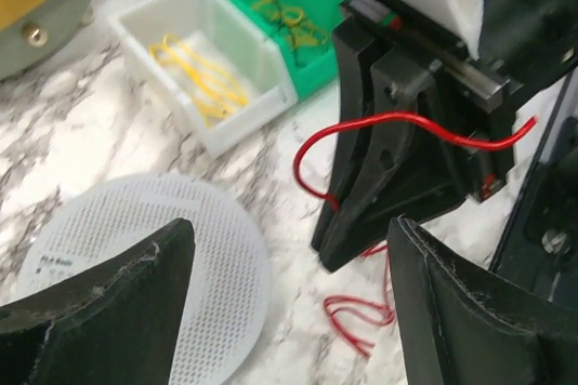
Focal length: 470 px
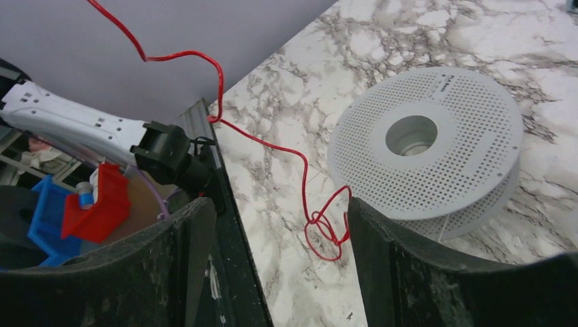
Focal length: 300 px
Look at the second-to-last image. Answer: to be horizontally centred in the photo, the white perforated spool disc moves right.
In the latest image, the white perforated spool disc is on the right.
